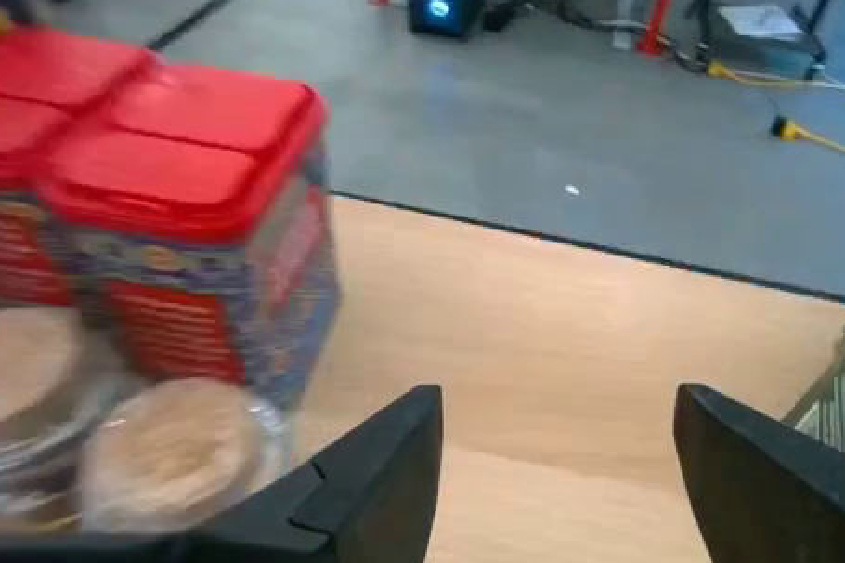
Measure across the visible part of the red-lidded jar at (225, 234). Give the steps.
Actual size ≈ 7.7 cm
Opposite edges: (49, 204), (331, 252)
Size in the image = √((331 - 49)² + (252 - 204)²) = 286 px
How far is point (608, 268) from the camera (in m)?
0.252
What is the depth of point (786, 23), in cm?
271.1
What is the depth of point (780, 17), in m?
2.739
